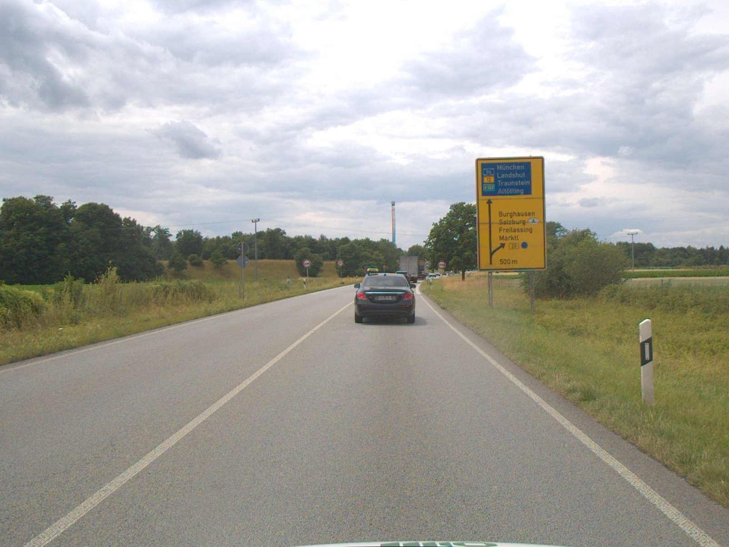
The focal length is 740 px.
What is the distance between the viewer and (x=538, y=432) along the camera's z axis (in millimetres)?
7145

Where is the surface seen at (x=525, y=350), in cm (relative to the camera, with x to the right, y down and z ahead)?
(299, 136, 1351)

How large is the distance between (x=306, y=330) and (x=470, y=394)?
10.9 m

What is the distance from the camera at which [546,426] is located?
7454mm

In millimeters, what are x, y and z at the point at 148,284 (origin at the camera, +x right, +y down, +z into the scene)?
(-11013, 517, 38222)

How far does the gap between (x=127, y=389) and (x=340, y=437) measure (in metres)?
4.12

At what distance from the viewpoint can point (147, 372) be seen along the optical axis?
11534 mm

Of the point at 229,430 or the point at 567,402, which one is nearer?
the point at 229,430

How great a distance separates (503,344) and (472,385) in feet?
15.9

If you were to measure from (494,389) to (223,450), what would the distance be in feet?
14.8

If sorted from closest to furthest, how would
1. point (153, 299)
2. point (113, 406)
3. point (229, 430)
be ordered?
point (229, 430), point (113, 406), point (153, 299)

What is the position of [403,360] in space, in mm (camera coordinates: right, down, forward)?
(689, 1462, 12933)

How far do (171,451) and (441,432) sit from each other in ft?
8.18

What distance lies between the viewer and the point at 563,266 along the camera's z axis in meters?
38.1

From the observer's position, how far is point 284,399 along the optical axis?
29.4ft

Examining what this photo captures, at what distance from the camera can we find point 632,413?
292 inches

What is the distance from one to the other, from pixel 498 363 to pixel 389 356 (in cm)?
211

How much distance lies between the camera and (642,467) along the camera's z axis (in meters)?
5.85

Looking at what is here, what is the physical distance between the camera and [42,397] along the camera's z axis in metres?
9.29

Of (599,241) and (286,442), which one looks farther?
(599,241)

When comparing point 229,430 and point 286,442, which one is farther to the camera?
point 229,430

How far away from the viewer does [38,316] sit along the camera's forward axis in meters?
23.3

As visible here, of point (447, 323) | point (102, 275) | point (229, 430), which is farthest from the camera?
point (102, 275)
